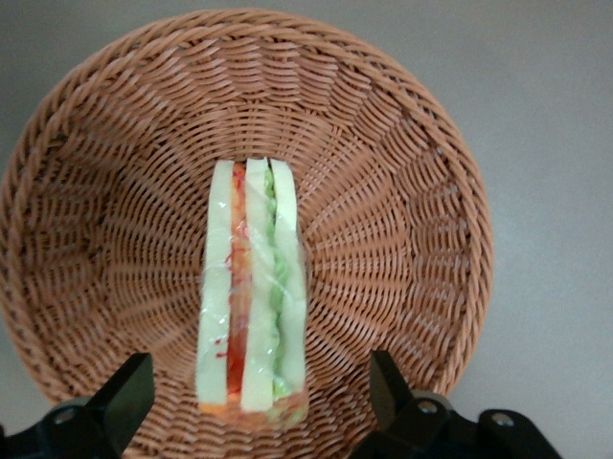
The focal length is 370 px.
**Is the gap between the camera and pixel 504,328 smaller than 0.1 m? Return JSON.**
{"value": false}

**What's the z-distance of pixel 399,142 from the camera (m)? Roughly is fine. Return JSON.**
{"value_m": 0.23}

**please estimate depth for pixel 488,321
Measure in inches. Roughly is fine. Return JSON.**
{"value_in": 11}

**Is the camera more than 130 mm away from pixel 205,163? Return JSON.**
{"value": true}

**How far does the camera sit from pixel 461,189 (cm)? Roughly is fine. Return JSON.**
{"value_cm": 21}

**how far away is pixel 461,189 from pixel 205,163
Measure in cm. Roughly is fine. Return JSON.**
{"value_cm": 16}

